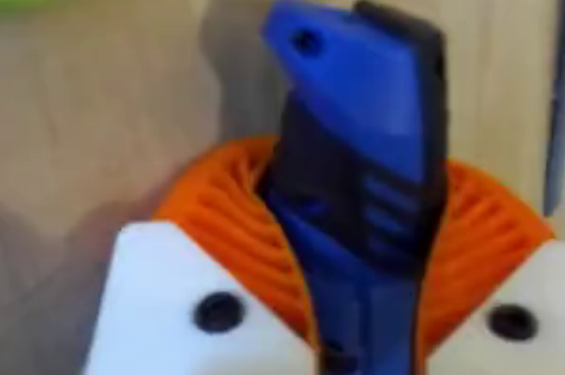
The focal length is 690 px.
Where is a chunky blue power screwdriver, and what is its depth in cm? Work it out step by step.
Pixel: (359, 167)
Opposite edges: (262, 194), (444, 194)
Span in pixels = 444 - 262 = 182 px
Real span ≈ 4.6 cm
Distance from the camera = focal length * real span / span in pixels = 690 * 4.6 / 182 = 17.4 cm
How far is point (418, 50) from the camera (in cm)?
16.5
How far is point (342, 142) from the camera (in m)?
0.169
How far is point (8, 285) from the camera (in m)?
0.146
